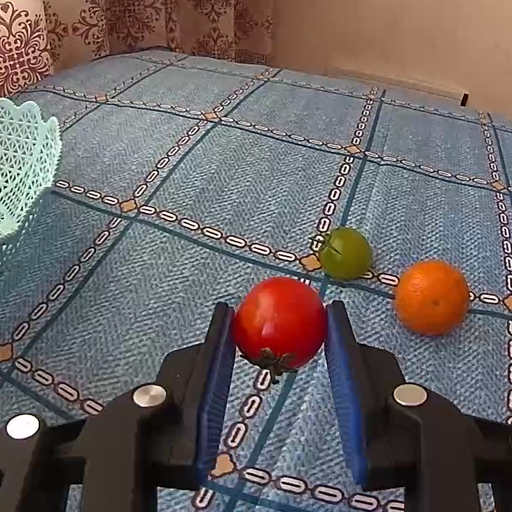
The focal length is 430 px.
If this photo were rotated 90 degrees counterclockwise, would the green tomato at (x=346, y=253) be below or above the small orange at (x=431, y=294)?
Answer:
below
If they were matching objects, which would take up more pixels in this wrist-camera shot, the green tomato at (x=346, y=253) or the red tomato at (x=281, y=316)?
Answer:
the red tomato
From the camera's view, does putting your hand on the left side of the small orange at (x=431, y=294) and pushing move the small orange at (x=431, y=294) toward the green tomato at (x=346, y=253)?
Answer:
no
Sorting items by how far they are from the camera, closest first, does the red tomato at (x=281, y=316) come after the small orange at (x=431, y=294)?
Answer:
no
